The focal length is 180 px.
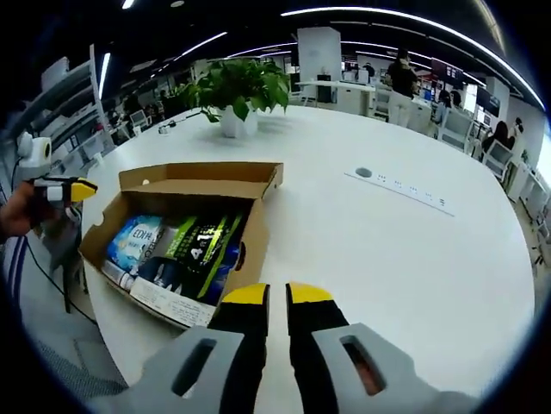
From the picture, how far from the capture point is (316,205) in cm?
31.7

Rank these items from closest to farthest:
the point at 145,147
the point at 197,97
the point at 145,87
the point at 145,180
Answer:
1. the point at 145,180
2. the point at 197,97
3. the point at 145,147
4. the point at 145,87

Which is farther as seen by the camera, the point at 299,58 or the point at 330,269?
the point at 299,58

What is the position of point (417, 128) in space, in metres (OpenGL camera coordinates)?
(2.059, 1.103, -1.866)

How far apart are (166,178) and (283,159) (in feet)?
1.007

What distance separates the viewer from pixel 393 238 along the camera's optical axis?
0.806ft

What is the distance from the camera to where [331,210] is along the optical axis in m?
0.307

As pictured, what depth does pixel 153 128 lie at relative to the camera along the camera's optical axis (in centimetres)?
110.6

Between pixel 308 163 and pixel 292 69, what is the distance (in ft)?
18.997

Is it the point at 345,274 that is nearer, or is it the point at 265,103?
the point at 345,274

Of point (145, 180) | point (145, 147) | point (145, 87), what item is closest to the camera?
point (145, 180)

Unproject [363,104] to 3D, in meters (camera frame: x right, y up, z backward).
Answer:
(1.482, 1.680, -2.487)

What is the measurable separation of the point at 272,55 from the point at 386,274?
6.360 meters

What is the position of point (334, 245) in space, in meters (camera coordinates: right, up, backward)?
(0.085, -0.060, -0.252)

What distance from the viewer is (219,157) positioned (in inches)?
19.75

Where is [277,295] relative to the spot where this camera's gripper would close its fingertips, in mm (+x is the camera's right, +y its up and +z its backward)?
(-10, -57, -76)

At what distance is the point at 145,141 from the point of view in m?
0.870

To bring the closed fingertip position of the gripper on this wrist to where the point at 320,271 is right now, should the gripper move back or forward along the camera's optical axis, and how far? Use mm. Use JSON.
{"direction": "forward", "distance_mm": 96}

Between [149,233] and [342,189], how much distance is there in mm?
367

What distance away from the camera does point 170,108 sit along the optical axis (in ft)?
7.347

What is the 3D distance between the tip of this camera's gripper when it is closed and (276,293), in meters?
0.096

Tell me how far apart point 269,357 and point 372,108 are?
3.282m

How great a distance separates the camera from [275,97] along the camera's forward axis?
1.697 ft

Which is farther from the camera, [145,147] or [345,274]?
[145,147]

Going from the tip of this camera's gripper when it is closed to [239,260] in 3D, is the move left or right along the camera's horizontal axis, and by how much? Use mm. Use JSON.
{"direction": "left", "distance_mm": 45}

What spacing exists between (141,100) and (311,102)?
5.021 metres

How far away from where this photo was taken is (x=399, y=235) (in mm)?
247
